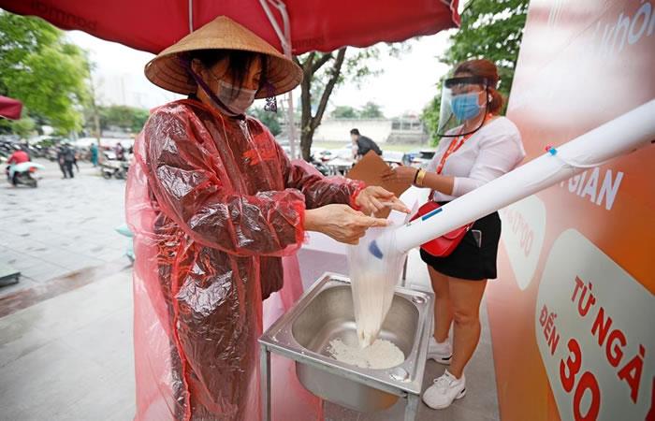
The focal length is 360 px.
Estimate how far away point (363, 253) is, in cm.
98.5
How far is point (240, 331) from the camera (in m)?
1.01
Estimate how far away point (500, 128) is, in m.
1.19
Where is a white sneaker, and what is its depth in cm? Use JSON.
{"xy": [444, 391], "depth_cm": 149.4}
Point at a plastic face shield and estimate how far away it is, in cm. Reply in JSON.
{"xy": [462, 105], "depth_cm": 125.3}
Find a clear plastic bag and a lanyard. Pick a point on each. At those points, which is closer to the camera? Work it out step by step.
Clear plastic bag: pixel (374, 280), depth ≈ 98.5 cm
Lanyard: pixel (456, 146), depth ≈ 132.2 cm
Compare the depths: 98.5 < 132.2
Closer to the camera: clear plastic bag
